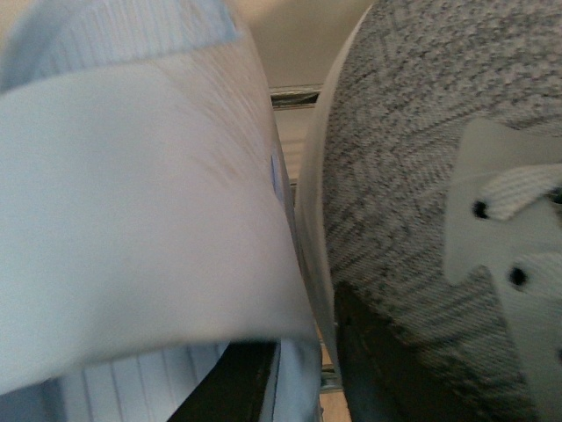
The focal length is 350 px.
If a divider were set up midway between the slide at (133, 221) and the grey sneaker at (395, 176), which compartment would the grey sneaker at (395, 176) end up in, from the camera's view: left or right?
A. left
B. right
B
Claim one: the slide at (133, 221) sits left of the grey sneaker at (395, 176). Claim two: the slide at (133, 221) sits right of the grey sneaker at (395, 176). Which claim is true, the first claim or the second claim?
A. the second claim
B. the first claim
B
